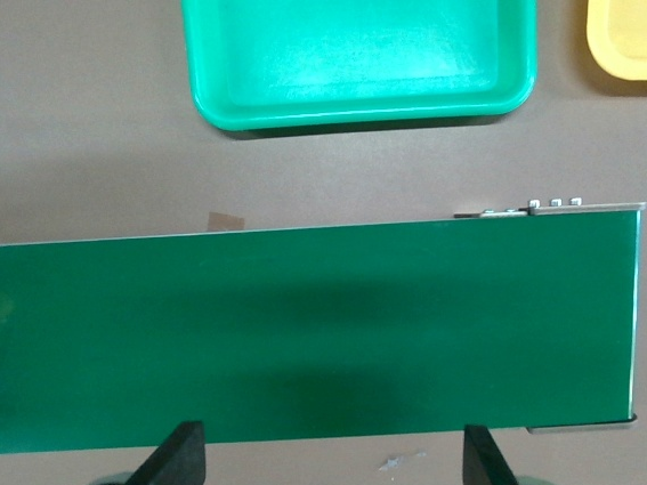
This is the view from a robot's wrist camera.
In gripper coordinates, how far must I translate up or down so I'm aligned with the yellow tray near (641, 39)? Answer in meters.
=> 0.220 m up
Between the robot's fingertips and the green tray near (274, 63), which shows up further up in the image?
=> the green tray near (274, 63)
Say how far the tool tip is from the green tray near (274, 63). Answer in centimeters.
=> ~29.2 cm
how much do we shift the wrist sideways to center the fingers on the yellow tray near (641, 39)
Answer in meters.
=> 0.224 m right
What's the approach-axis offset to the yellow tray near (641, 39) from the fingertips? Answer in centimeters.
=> ~19.8 cm
